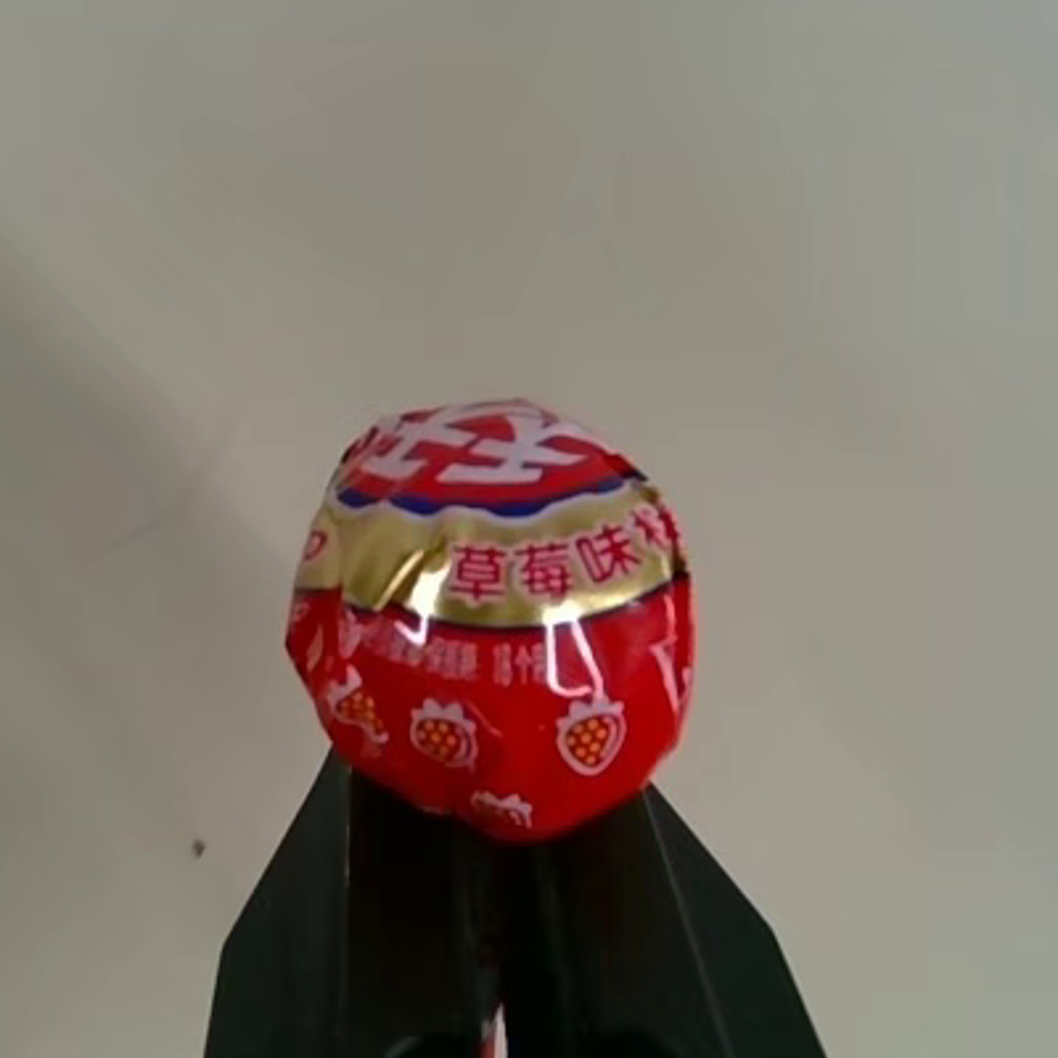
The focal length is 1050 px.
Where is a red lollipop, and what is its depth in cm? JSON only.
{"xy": [490, 617], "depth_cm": 6.5}
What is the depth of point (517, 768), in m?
0.065
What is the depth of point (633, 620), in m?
0.066
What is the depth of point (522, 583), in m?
0.065
